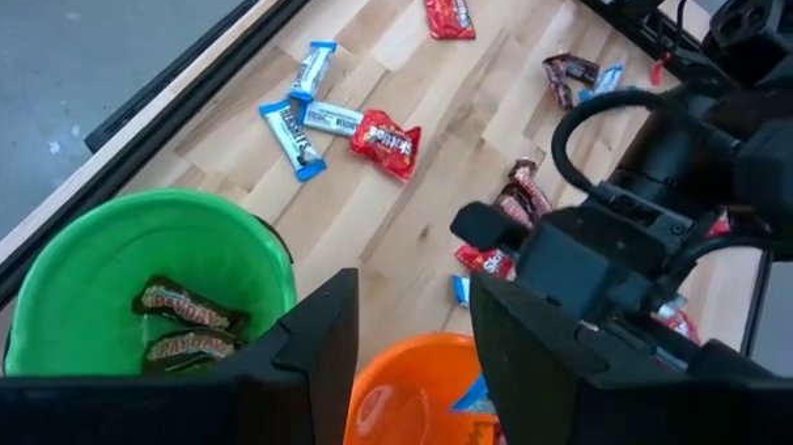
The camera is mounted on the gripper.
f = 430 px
Query: What's the approach distance from the fingertips to the green basket at (x=73, y=262) (mm)? Write "NOT_FOUND" for anything that's not in the picture.
Result: ~155 millimetres
